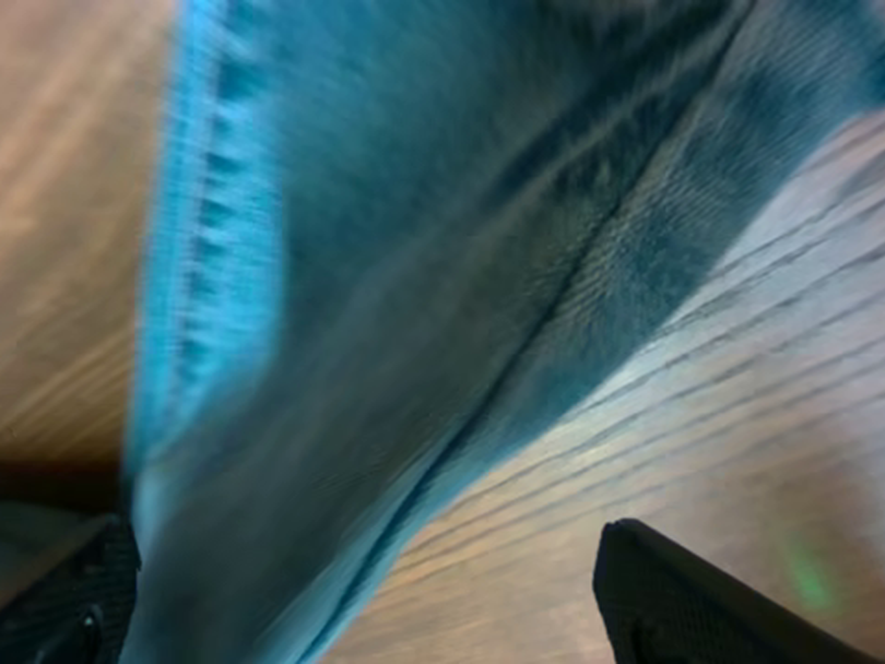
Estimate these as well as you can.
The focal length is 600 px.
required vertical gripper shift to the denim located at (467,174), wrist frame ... up 2 in
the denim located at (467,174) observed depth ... 5 in
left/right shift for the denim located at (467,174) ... right 1 in
